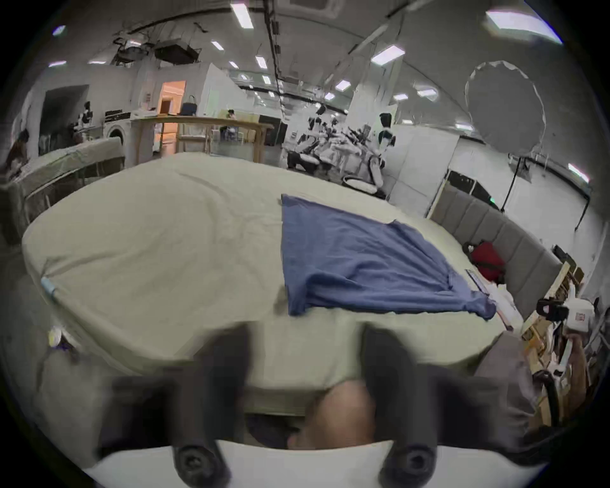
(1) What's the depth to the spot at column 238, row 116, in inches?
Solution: 233.4 in
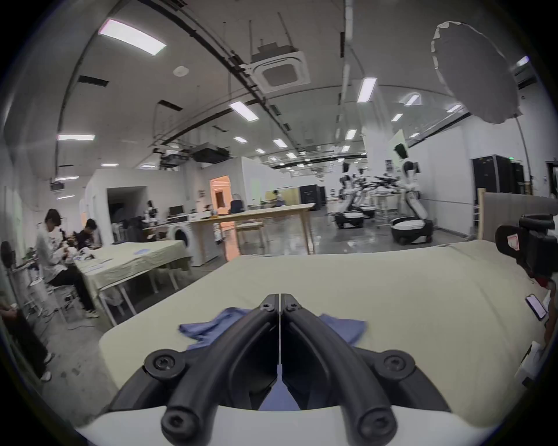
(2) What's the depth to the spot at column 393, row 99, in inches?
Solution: 183.4 in
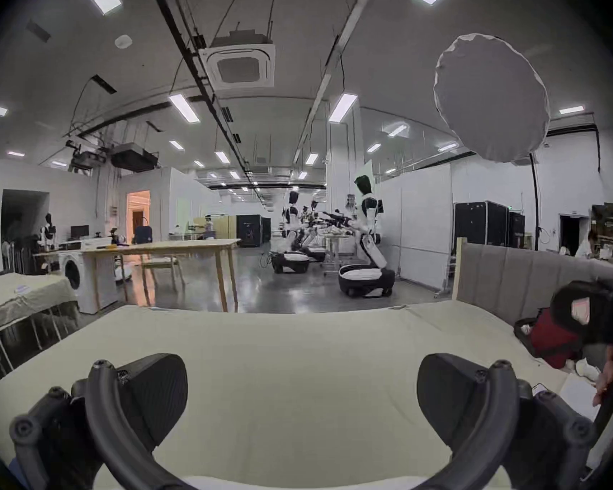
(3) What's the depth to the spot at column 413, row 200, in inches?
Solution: 111.8 in
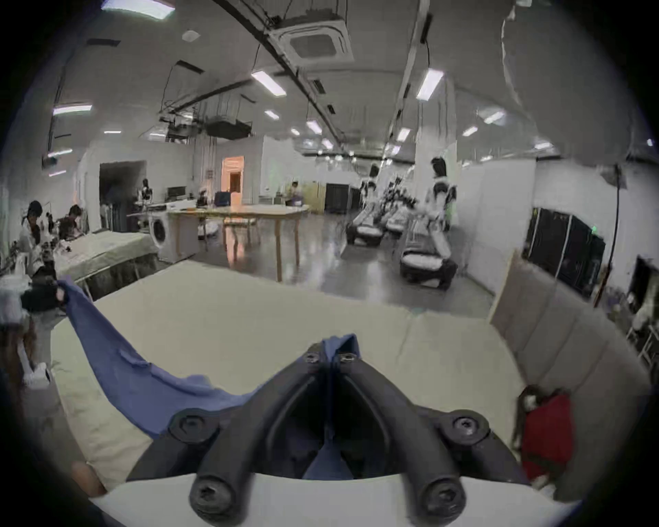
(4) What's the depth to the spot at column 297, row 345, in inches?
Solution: 24.4 in
